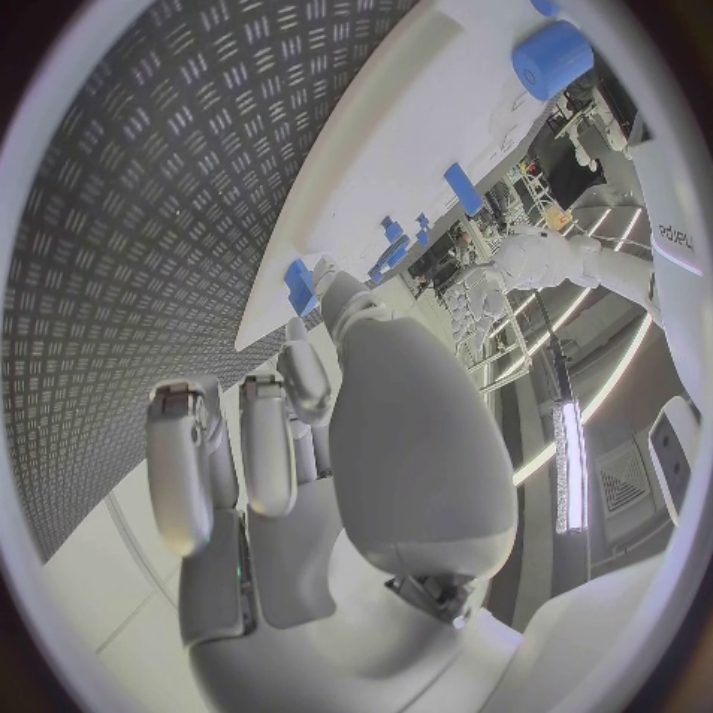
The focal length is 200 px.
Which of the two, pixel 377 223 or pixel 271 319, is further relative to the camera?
pixel 271 319

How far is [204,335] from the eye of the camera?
11.6 centimetres

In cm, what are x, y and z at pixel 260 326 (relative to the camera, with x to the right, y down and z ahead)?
(-8.7, -2.2, 17.1)

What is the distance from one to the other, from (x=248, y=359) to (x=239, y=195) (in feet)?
0.66

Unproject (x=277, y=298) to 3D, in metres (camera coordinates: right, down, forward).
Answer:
(-0.064, -0.038, 0.152)

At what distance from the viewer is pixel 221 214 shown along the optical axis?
62 mm

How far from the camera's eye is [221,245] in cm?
7.4

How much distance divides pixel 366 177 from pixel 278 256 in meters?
0.06

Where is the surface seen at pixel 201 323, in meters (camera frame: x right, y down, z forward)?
(-0.098, -0.017, 0.104)

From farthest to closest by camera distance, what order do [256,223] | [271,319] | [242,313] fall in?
[271,319], [242,313], [256,223]

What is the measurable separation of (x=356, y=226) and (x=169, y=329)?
0.407ft

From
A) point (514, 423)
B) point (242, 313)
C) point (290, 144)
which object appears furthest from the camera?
point (514, 423)

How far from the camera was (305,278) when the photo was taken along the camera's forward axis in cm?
12.4

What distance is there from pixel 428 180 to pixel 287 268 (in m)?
0.12

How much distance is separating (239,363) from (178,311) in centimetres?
14.9

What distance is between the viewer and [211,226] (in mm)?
62

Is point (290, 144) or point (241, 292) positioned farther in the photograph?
point (241, 292)

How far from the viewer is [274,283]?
0.13m

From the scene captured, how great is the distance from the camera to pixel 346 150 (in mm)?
64

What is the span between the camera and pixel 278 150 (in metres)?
0.06

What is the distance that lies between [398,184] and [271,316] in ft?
0.44

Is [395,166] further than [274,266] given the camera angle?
No

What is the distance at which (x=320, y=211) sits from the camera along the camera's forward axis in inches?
3.28
